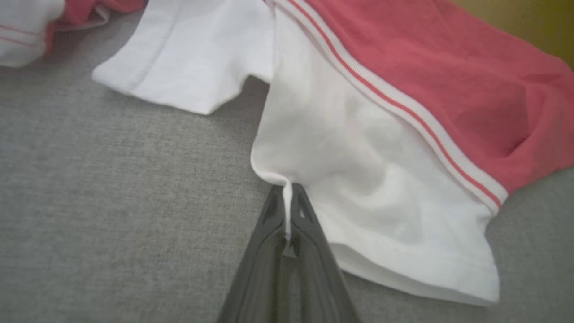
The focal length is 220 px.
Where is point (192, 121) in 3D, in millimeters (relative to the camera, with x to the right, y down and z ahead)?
(-46, -24, 108)

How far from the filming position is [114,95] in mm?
106

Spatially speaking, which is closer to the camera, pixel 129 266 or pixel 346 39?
pixel 129 266

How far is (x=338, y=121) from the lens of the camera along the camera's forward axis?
0.317 ft

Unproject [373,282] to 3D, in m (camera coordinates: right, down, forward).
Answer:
(0.038, 0.049, 0.093)

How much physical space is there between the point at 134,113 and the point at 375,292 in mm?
136

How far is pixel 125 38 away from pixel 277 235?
14.7 cm

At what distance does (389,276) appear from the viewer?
0.092 metres

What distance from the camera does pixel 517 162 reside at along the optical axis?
4.83 inches

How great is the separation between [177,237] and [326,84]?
0.090 meters

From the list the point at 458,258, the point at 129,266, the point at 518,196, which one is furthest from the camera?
the point at 518,196

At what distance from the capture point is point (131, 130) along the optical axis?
0.099 meters

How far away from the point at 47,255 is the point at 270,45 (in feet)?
0.378

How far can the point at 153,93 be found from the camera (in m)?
0.108

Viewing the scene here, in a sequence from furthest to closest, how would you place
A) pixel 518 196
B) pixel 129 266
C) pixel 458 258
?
pixel 518 196
pixel 458 258
pixel 129 266

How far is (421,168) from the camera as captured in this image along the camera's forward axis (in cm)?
11.5

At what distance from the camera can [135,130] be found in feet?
0.326

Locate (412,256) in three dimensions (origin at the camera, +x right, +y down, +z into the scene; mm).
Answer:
(57, 39, 97)

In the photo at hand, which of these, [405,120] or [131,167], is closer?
[131,167]

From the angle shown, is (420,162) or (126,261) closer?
(126,261)

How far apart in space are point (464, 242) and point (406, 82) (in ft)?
0.288

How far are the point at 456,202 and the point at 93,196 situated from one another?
167 mm

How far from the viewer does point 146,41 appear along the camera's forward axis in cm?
12.0
